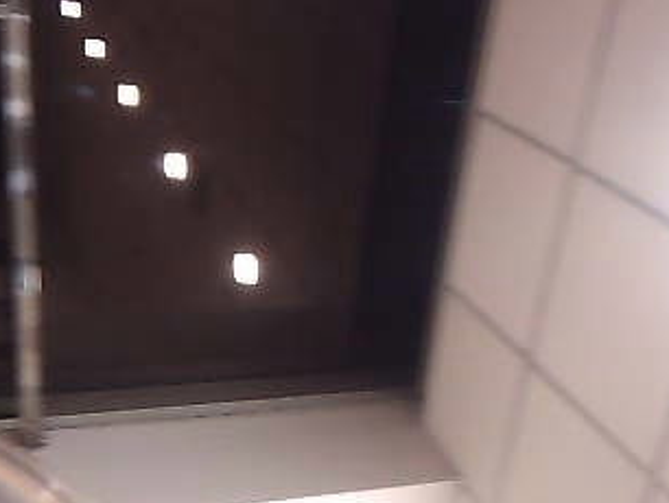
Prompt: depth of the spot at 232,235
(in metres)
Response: 3.357 m

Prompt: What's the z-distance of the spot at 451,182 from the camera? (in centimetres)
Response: 318.5 cm

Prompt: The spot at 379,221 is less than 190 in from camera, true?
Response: yes

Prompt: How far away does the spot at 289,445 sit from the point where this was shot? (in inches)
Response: 129.2 in

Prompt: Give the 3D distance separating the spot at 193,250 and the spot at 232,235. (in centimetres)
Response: 14.2 cm

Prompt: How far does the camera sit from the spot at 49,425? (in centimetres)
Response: 326.6 cm

